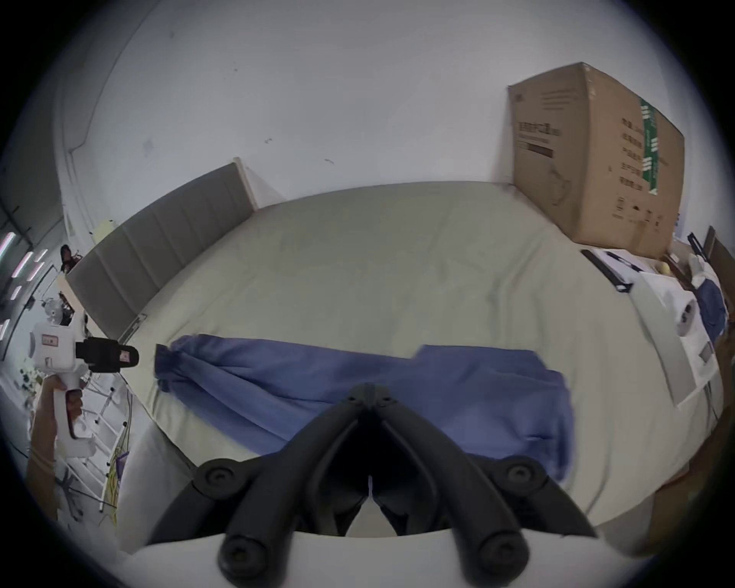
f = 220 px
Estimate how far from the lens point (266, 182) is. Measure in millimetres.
Approximately 1134 millimetres.
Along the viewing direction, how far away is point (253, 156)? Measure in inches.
I'd estimate 40.3 inches.
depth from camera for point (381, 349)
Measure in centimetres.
The depth is 29.1 centimetres.
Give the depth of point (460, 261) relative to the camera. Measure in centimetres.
That's 41.0 centimetres.
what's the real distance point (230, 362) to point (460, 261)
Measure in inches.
They're about 17.9 inches apart.
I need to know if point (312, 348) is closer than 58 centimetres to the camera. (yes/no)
Yes.
